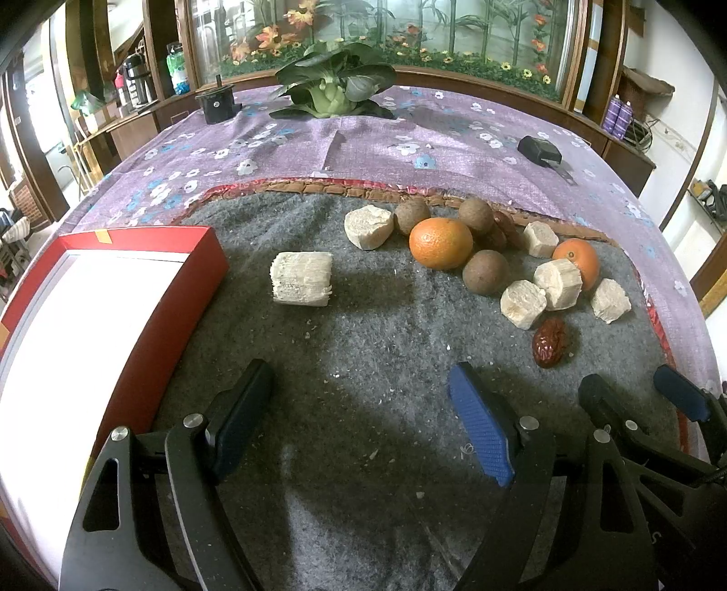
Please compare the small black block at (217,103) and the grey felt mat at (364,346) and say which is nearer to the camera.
The grey felt mat.
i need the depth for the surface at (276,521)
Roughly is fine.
77 mm.
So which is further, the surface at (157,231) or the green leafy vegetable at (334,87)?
The green leafy vegetable at (334,87).
